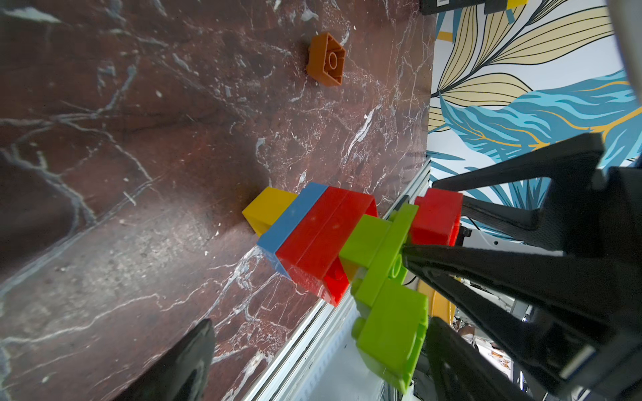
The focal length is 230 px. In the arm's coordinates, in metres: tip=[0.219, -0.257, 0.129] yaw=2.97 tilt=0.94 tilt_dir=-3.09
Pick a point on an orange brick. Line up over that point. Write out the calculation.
Orange brick: pixel (326, 58)
Spot straight below the gripper: (192, 246)
Gap right in the picture ≈ 0.130 m
Gap up in the picture ≈ 0.134 m
Picture right, in the arm's axes = (cos(yaw), sin(yaw)) = (cos(2.97), sin(2.97)) = (-0.985, 0.171)
Picture up, in the arm's axes = (-sin(yaw), cos(yaw)) = (-0.171, -0.985)
Move = gap right · picture right + gap up · picture up = 0.130 · (-0.985, 0.171) + 0.134 · (-0.171, -0.985) = (-0.151, -0.110) m
Target = tip + move = (0.219, -0.257) + (-0.151, -0.110) = (0.068, -0.367) m
Distance to move = √((-0.151)² + (-0.110)²) = 0.187 m
Lined up before the move (within 0.02 m)? 0.187 ≥ 0.02, so no
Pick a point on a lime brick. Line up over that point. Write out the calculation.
Lime brick: pixel (392, 332)
Spot straight below the gripper: (192, 246)
Gap right in the picture ≈ 0.016 m
Gap up in the picture ≈ -0.001 m
Picture right, in the arm's axes = (cos(yaw), sin(yaw)) = (cos(2.97), sin(2.97)) = (-0.985, 0.171)
Picture up, in the arm's axes = (-sin(yaw), cos(yaw)) = (-0.171, -0.985)
Move = gap right · picture right + gap up · picture up = 0.016 · (-0.985, 0.171) + (-0.001) · (-0.171, -0.985) = (-0.016, 0.004) m
Target = tip + move = (0.219, -0.257) + (-0.016, 0.004) = (0.203, -0.253) m
Distance to move = √((-0.016)² + 0.004²) = 0.016 m
Lined up before the move (within 0.02 m)? 0.016 < 0.02, so yes
